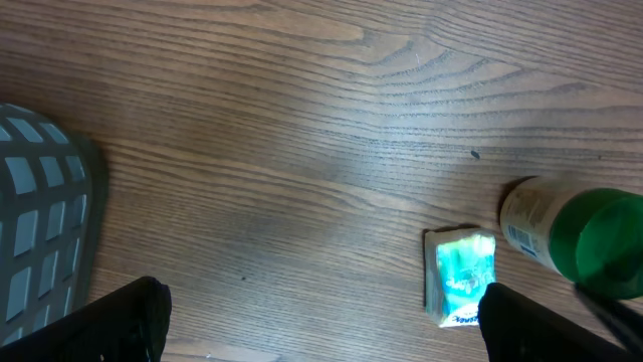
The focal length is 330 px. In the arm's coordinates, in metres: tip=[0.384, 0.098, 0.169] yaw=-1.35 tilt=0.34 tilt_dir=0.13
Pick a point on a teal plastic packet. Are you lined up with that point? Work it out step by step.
Teal plastic packet: pixel (458, 249)
Spot straight below the gripper: (314, 197)
Offset right in the image ≈ 0.110 m
Offset up in the image ≈ -0.035 m
Image right, in the arm's axes = (cos(yaw), sin(yaw)) = (cos(-1.35), sin(-1.35)) = (0.219, -0.976)
Image up, in the arm's axes = (-sin(yaw), cos(yaw)) = (0.976, 0.219)
Move = offset right × image right + offset up × image up = 0.110 × (0.219, -0.976) + (-0.035) × (0.976, 0.219) = (-0.010, -0.115) m
Goal = tip + move = (0.384, 0.098) + (-0.010, -0.115) = (0.374, -0.017) m
Length of the move = √((-0.010)² + (-0.115)²) = 0.115 m
Lined up (within 0.02 m)? 0.115 ≥ 0.02, so no
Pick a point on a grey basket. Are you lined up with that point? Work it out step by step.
Grey basket: pixel (47, 192)
Spot straight below the gripper: (314, 197)
Offset right in the image ≈ -0.148 m
Offset up in the image ≈ 0.016 m
Image right, in the arm's axes = (cos(yaw), sin(yaw)) = (cos(-1.35), sin(-1.35)) = (0.219, -0.976)
Image up, in the arm's axes = (-sin(yaw), cos(yaw)) = (0.976, 0.219)
Move = offset right × image right + offset up × image up = -0.148 × (0.219, -0.976) + 0.016 × (0.976, 0.219) = (-0.017, 0.148) m
Goal = tip + move = (0.384, 0.098) + (-0.017, 0.148) = (0.367, 0.246) m
Length of the move = √((-0.017)² + 0.148²) = 0.149 m
Lined up (within 0.02 m)? 0.149 ≥ 0.02, so no
